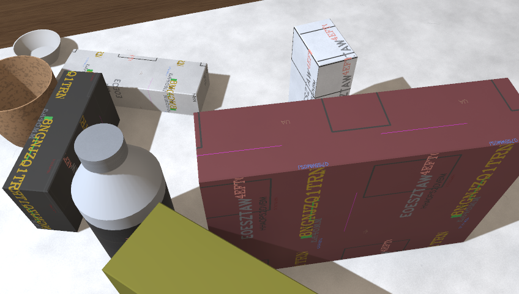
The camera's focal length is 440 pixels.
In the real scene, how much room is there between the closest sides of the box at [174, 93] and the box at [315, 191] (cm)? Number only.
12.7
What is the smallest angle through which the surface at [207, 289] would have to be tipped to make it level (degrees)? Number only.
0
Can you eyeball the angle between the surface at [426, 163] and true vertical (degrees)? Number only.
0
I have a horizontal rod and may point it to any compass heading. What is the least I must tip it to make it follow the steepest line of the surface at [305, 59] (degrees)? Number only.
90
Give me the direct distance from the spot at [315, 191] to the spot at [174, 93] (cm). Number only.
23.0
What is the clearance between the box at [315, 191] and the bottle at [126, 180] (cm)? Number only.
2.8
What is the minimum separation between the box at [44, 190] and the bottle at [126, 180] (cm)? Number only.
3.2
